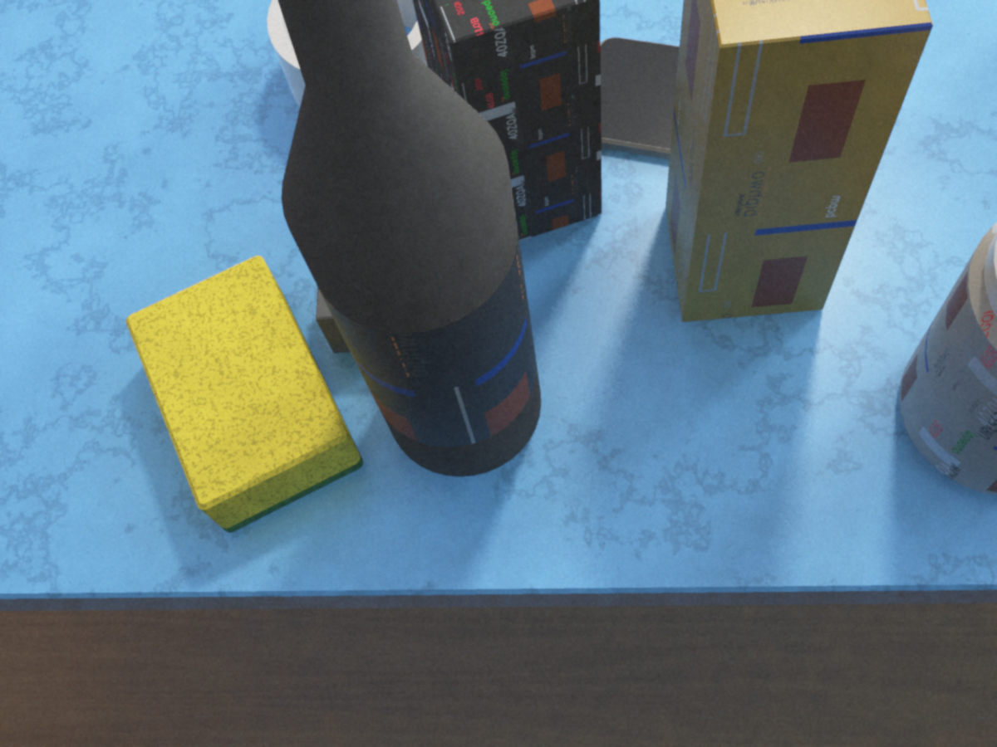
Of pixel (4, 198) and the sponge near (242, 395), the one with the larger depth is pixel (4, 198).
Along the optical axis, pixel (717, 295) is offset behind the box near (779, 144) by 10.3 centimetres.
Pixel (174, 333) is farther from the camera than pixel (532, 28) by 8.4 centimetres.
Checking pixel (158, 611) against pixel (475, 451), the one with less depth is pixel (475, 451).
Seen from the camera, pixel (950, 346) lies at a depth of 41.6 centimetres.
